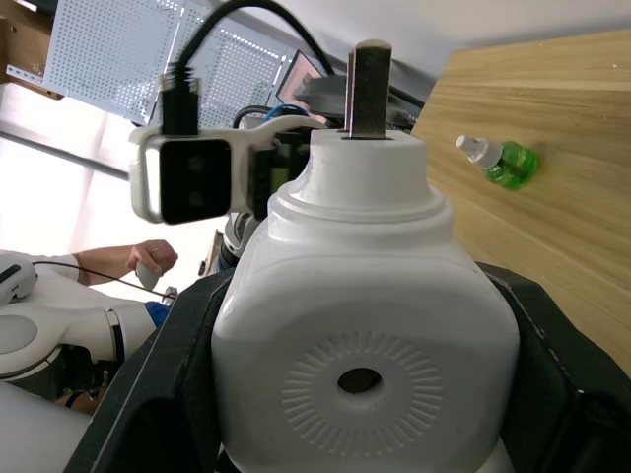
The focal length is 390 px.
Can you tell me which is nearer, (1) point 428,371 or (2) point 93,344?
(1) point 428,371

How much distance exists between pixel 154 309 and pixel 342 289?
37.3 centimetres

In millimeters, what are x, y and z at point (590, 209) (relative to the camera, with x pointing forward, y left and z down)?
(332, -240, -22)

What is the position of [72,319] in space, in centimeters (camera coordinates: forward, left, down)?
(31.7, 20.4, 7.1)

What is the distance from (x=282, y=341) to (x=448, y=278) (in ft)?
0.097

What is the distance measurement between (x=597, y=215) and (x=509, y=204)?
105 millimetres

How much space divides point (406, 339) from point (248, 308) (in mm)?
27

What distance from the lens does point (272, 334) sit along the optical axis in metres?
0.063

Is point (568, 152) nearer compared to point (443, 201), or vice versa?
point (443, 201)

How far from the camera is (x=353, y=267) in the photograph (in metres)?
0.064

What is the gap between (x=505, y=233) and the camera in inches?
16.40

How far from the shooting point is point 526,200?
1.320ft

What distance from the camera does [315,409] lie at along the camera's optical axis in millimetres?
71

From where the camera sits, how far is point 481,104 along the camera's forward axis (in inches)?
21.00

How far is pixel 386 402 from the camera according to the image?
0.072 m

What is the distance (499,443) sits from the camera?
74 mm

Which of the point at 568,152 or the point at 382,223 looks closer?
the point at 382,223

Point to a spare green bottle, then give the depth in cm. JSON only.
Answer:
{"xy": [501, 161], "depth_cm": 36.9}
